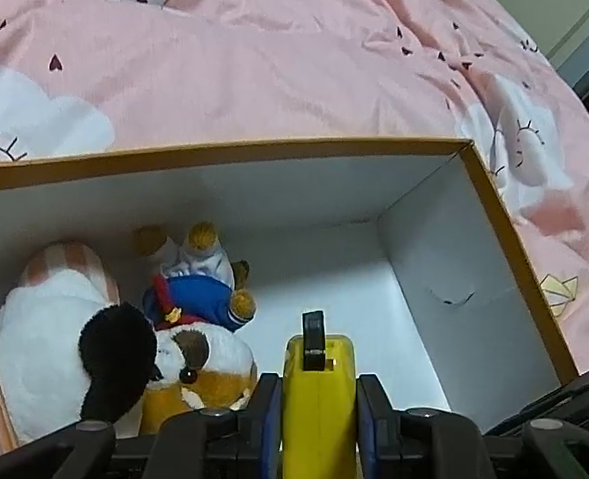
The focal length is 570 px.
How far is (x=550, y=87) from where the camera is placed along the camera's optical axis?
756 millimetres

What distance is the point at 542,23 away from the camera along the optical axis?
6.671 feet

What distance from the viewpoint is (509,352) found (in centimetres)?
34.8

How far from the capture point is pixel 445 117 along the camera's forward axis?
52.3cm

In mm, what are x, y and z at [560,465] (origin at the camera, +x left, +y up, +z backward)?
(-42, -36, -77)

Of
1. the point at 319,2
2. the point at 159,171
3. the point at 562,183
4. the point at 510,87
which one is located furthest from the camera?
the point at 319,2

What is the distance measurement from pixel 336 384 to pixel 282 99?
33.0 centimetres

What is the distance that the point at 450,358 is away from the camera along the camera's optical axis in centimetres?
39.0

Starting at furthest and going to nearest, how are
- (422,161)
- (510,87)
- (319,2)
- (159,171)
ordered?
(319,2)
(510,87)
(422,161)
(159,171)

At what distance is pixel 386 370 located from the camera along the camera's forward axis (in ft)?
1.24

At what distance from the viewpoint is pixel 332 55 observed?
0.51m

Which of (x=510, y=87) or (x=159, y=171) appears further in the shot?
(x=510, y=87)

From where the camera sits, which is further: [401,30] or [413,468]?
[401,30]

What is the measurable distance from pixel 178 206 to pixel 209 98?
14.6 cm

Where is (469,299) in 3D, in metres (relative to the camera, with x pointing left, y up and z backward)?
(-0.119, -0.041, -0.371)

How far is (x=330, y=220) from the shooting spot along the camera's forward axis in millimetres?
404

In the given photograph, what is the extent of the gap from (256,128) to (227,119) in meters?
0.02

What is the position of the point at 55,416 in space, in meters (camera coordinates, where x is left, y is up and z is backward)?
(0.096, -0.070, -0.205)

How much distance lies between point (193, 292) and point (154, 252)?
0.114 feet

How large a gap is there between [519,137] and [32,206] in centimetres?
46.3

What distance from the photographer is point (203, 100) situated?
16.14 inches

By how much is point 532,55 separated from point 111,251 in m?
0.77

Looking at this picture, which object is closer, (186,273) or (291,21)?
(186,273)
